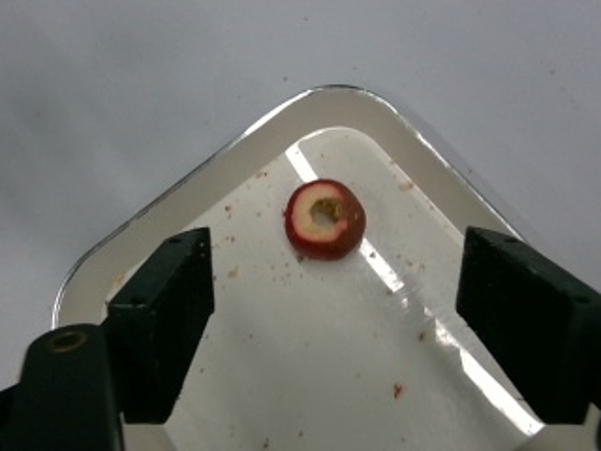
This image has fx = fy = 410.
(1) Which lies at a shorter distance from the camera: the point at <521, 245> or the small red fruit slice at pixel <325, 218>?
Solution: point at <521, 245>
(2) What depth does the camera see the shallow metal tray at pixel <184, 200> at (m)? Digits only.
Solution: 0.158
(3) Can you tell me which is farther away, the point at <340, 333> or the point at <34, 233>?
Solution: point at <34, 233>
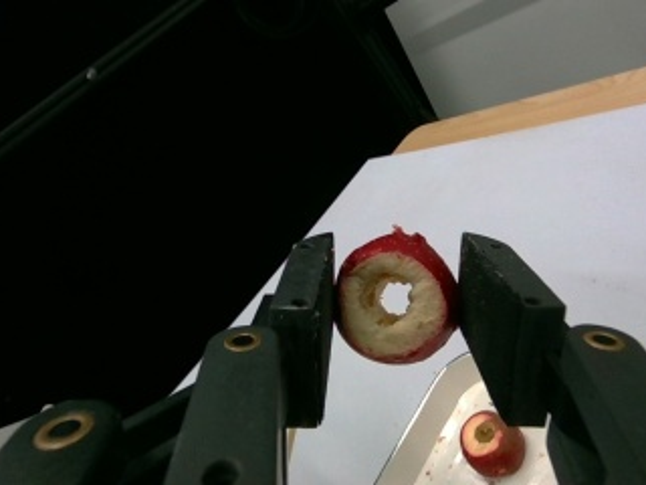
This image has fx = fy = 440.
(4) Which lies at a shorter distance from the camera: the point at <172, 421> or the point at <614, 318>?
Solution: point at <172, 421>
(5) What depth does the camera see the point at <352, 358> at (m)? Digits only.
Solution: 0.340
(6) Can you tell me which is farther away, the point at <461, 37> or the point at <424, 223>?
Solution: point at <461, 37>
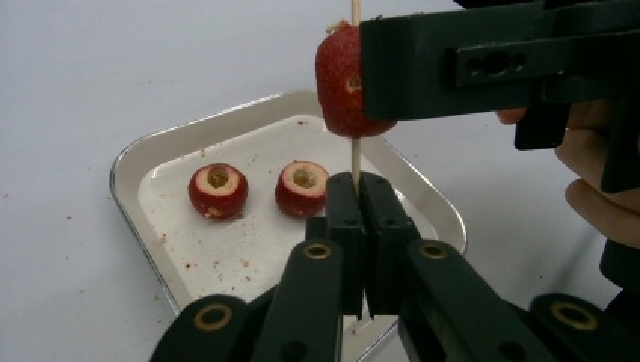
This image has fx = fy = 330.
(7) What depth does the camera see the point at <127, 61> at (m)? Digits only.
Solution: 0.235
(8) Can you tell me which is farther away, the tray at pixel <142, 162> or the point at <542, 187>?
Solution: point at <542, 187>
